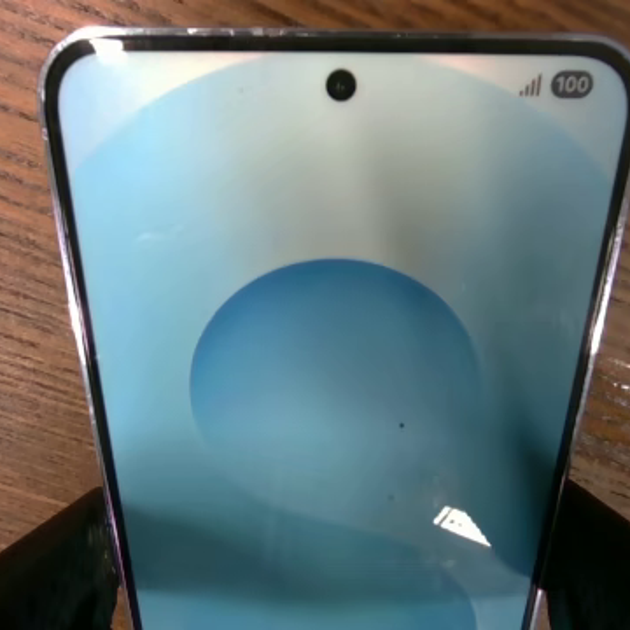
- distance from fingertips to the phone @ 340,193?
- Approx. 56 mm.
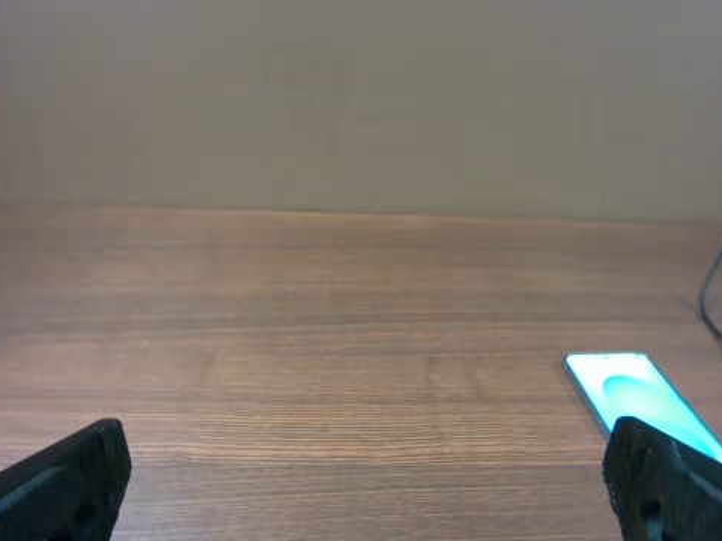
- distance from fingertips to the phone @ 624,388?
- Approx. 331 mm.
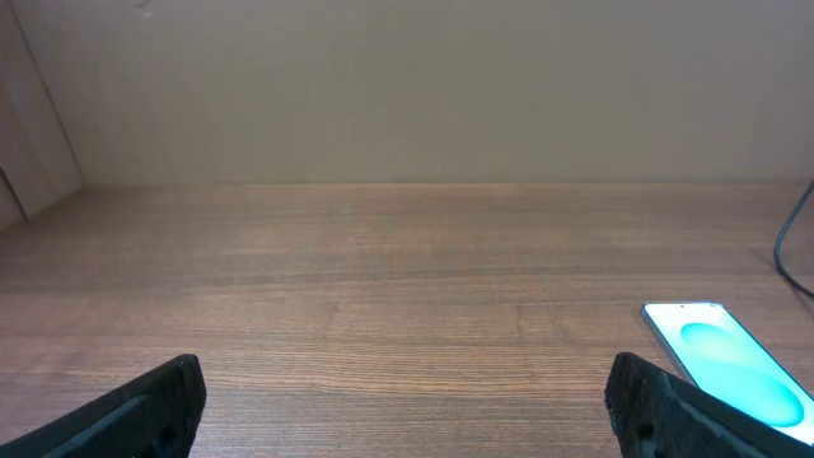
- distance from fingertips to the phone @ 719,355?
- Approx. 332 mm.
